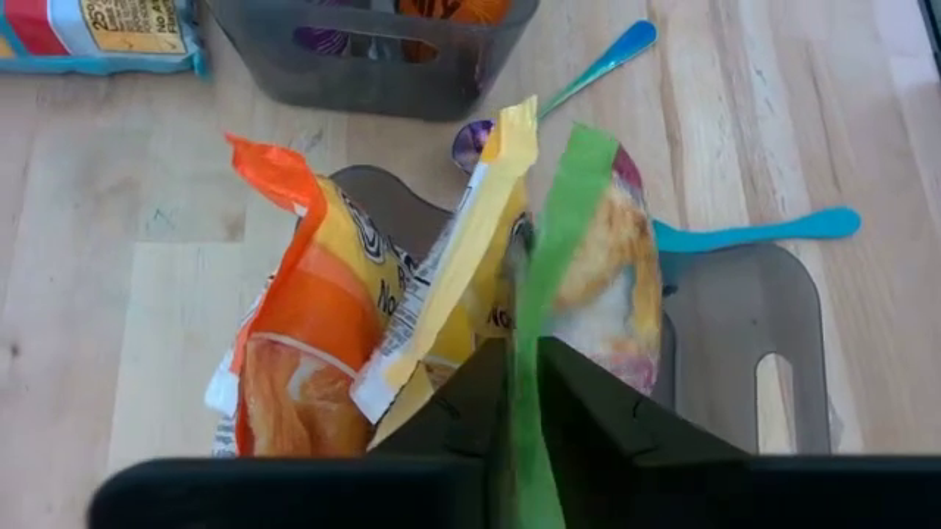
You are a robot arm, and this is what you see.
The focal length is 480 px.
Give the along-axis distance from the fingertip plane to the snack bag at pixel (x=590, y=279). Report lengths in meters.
0.010 m.

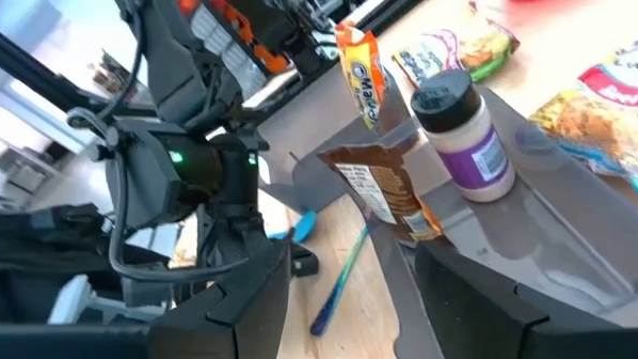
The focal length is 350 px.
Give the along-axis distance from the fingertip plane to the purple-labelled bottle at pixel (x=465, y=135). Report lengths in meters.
0.149 m.

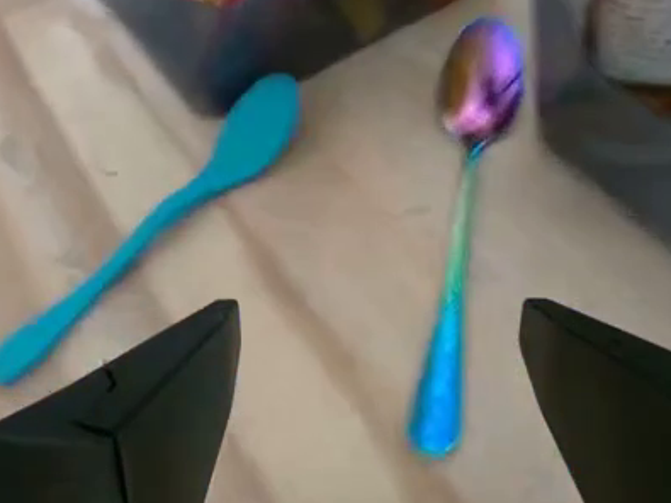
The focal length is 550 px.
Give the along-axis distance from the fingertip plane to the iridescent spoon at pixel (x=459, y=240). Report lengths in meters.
0.104 m.

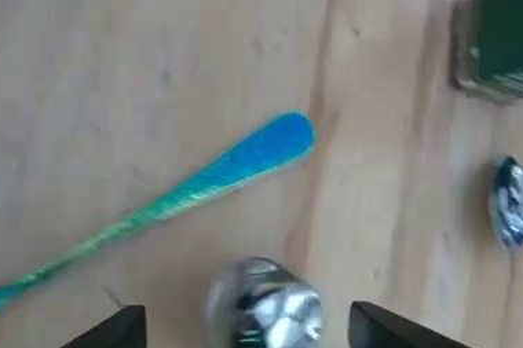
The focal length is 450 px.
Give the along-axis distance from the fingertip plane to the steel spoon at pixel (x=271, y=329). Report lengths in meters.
0.017 m.

